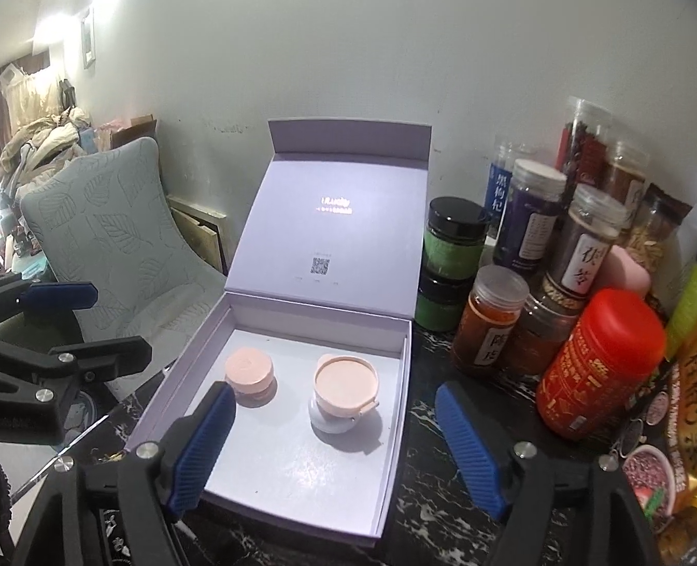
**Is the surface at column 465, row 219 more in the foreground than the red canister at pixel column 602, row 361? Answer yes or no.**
No.

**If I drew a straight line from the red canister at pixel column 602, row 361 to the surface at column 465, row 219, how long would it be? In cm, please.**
Measured point to point, the red canister at pixel column 602, row 361 and the surface at column 465, row 219 are 20.2 centimeters apart.

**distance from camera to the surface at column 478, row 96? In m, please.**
Seen from the camera, the surface at column 478, row 96 lies at a depth of 0.350 meters.

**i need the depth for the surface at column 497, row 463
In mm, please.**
The z-distance from the camera to the surface at column 497, row 463 is 70 millimeters.

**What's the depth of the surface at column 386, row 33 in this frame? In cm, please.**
Seen from the camera, the surface at column 386, row 33 lies at a depth of 36.9 centimeters.

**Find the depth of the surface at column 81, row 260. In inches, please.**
Relative to the camera, the surface at column 81, row 260 sits at a depth of 23.8 inches.

